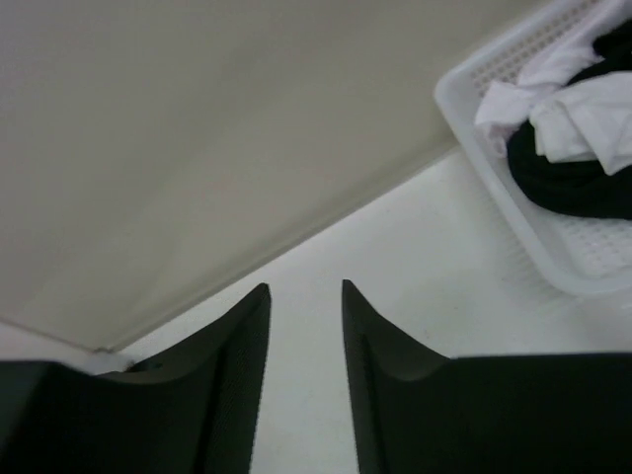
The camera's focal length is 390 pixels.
[request] Is it true that the part of the garment at (567, 188) is anywhere but the left half of the image?
[reply] yes
[request] From which side should air be blown at the garment at (567, 188) to move it away from the photo's middle, right or left?
[reply] left
[request] To centre the white cloth at (585, 120) in the next shot, should the wrist yaw right or left?
[reply] right
